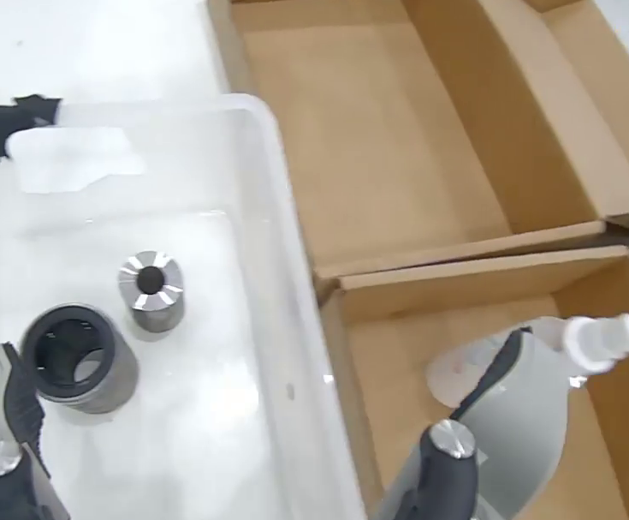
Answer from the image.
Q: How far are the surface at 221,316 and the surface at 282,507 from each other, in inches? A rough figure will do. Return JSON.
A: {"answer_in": 5}
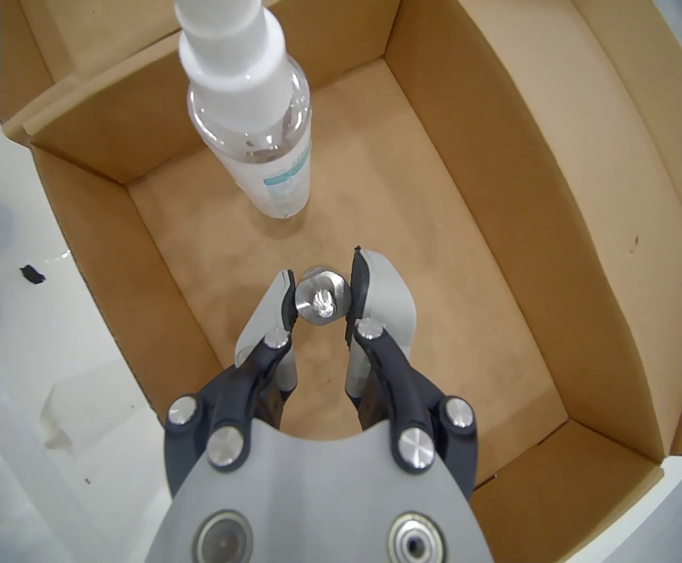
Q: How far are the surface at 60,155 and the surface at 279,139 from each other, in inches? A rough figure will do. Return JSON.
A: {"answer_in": 5}
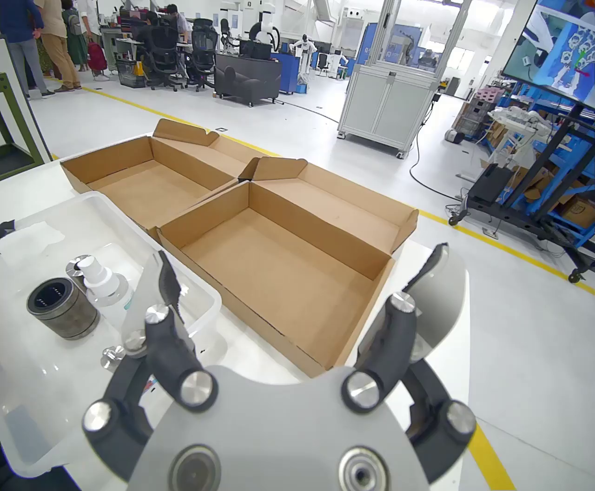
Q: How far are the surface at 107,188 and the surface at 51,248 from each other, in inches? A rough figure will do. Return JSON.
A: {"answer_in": 9}
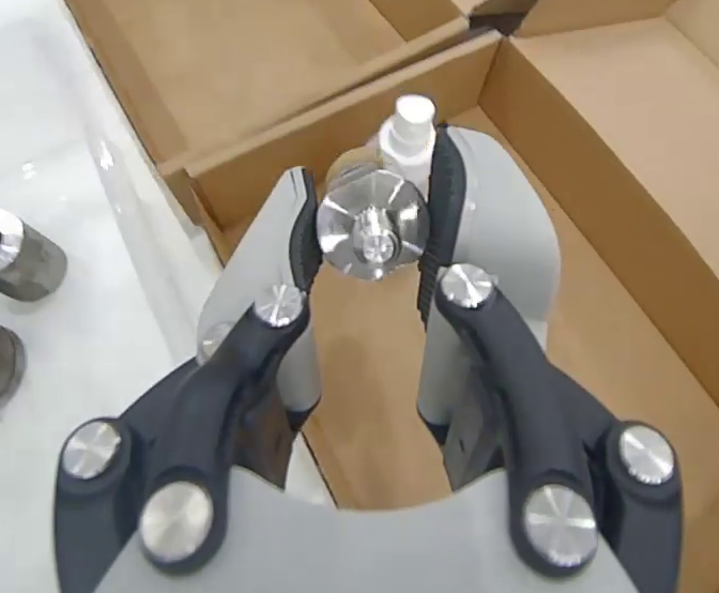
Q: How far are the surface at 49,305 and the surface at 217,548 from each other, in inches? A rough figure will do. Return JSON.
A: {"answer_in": 12}
